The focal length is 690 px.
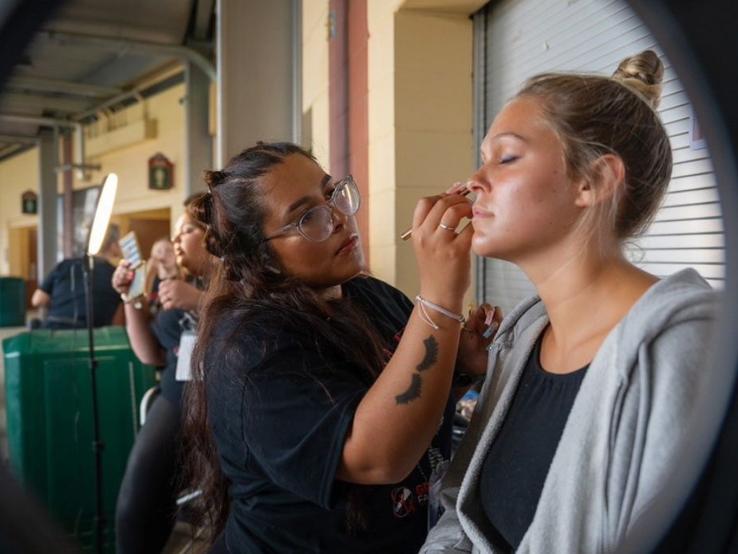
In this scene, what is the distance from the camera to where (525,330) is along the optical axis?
0.88 m

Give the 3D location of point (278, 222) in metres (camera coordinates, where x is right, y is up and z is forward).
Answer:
(-0.15, 0.09, 1.19)

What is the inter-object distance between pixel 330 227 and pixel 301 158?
157 mm

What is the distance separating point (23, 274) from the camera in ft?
46.3

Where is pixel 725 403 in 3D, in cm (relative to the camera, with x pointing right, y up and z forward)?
(19, -7, 37)

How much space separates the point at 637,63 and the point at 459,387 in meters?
0.57

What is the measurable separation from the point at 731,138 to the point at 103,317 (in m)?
4.01

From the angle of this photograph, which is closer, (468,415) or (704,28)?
(704,28)

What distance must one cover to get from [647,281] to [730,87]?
0.43 m

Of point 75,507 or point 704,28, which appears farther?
point 75,507

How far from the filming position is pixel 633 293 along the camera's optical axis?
730mm

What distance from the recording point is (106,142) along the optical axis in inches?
389

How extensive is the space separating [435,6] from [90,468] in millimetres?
2396

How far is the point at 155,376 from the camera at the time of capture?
3.32m

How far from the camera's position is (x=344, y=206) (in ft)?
4.00

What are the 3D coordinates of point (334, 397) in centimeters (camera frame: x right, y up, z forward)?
(-5, -16, 90)

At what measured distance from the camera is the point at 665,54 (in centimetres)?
36

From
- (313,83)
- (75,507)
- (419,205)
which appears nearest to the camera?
(419,205)

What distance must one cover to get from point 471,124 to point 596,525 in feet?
7.24

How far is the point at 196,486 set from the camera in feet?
4.49

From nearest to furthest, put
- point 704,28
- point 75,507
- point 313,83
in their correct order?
point 704,28 < point 75,507 < point 313,83

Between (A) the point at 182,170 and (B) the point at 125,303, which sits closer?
(B) the point at 125,303

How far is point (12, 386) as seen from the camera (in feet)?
9.71
